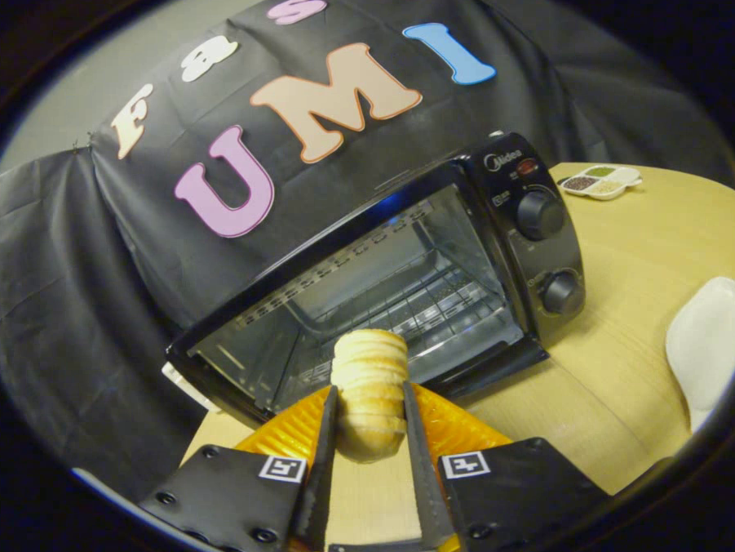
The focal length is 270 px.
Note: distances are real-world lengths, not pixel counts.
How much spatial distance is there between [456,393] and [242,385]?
0.184m

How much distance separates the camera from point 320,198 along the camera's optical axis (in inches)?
24.97

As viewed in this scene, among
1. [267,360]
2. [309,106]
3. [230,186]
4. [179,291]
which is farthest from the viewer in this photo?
[179,291]

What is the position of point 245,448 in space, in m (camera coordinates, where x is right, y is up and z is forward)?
(-0.046, -0.073, 0.071)

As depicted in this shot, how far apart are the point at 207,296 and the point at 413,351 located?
0.749 metres

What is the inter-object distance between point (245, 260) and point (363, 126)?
1.703ft

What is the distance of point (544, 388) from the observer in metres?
0.173

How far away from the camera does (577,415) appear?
12.7 cm

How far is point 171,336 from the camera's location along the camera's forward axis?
698 millimetres

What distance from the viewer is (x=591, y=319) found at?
198 millimetres

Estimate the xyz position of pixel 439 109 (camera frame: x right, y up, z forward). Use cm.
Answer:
(17.8, 48.4, 53.4)

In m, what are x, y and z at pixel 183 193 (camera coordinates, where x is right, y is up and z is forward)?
(-0.551, 0.287, 0.623)

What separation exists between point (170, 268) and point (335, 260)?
0.833 m

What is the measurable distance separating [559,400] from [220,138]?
34.98 inches

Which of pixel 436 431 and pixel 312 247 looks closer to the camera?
pixel 436 431

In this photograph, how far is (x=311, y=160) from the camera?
595 millimetres

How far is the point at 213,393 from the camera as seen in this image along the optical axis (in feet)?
0.569

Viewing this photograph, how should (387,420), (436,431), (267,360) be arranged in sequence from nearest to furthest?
(436,431), (387,420), (267,360)

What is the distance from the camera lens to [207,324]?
170mm

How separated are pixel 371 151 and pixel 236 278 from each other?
0.550 m

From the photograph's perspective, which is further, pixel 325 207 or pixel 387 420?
pixel 325 207

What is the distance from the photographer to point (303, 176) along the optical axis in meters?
0.612

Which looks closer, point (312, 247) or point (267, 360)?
point (312, 247)
